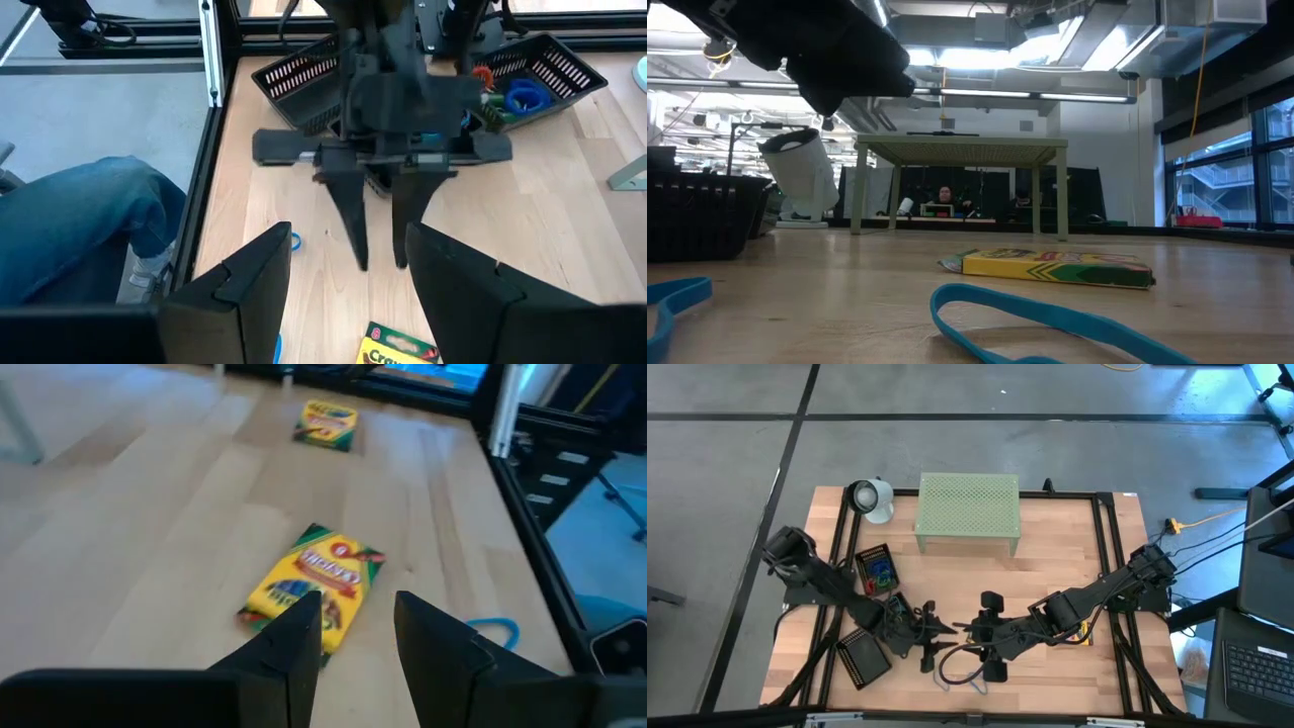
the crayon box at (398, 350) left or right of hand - right
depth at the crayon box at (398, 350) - 12.2 inches
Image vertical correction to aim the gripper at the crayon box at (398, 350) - down
